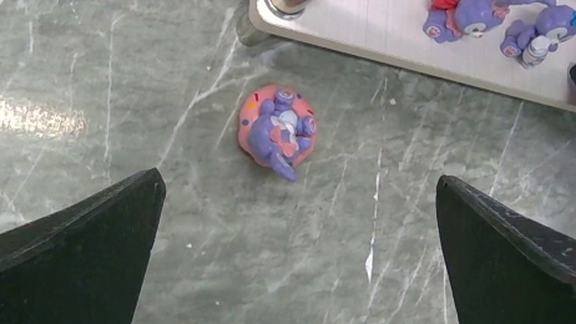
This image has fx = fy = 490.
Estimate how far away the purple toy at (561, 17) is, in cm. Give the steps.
Real span ~ 2.8 cm
Edge pixels: (557, 6), (570, 38)
Span in pixels = sqrt((570 - 557)**2 + (38 - 6)**2) = 35 px
Distance = focal length * real span / span in pixels = 490 * 2.8 / 35 = 39.2 cm
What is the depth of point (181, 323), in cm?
32.3
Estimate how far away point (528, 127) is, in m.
0.510
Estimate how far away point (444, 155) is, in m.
0.450
